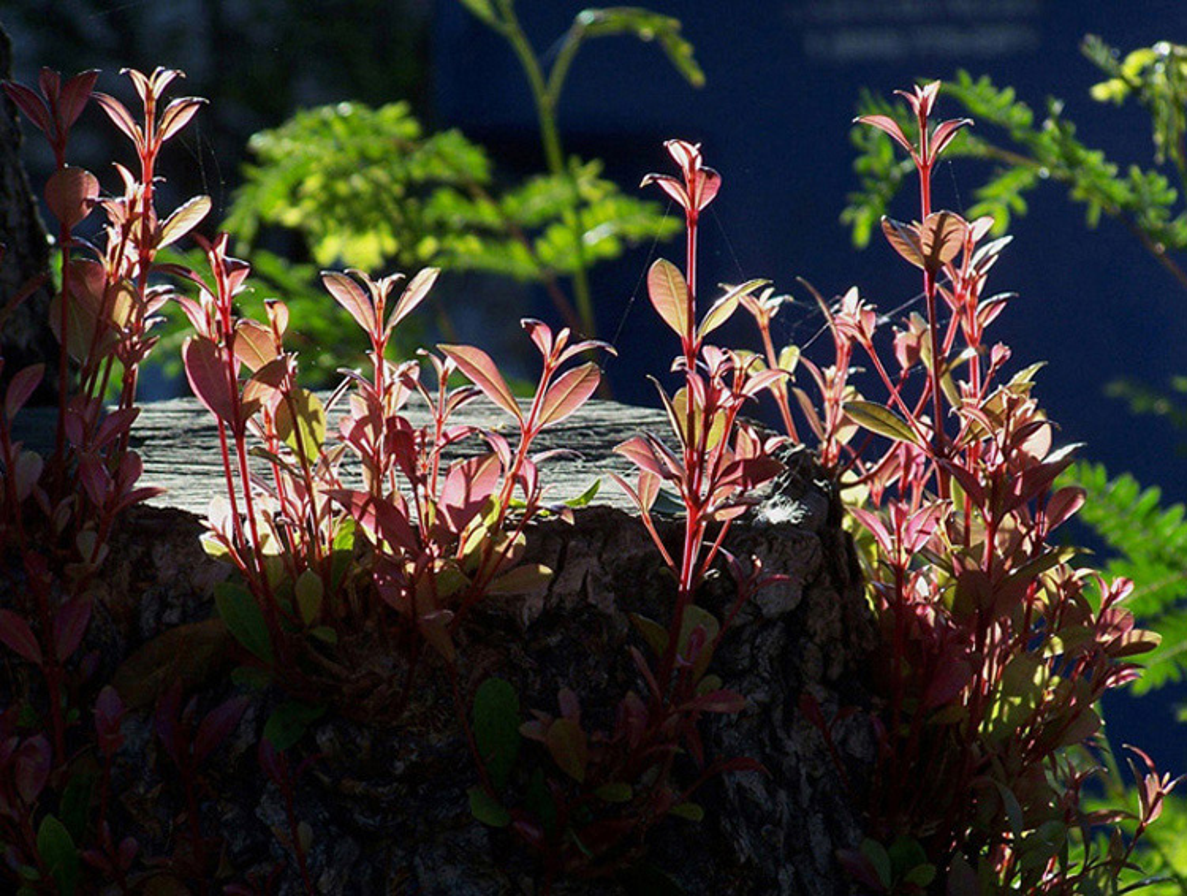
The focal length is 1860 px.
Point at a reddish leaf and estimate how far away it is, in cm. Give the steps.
Location: (209, 377)
Edge pixels: (192, 336), (231, 425)
Apparent size = sqrt((231 - 192)^2 + (425 - 336)^2) = 97 px
Physical size: about 4.1 cm
Depth = focal length * physical size / apparent size = 1860 * 4.1 / 97 = 78.6 cm
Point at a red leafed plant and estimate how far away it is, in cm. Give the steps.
Location: (679, 648)
Edge pixels: (584, 869), (717, 179)
Apparent size = sqrt((717 - 584)^2 + (869 - 179)^2) = 703 px
Physical size: about 29.5 cm
Depth = focal length * physical size / apparent size = 1860 * 29.5 / 703 = 78.1 cm
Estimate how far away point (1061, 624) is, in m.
0.858
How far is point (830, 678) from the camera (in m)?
0.841
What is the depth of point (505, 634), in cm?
82.3
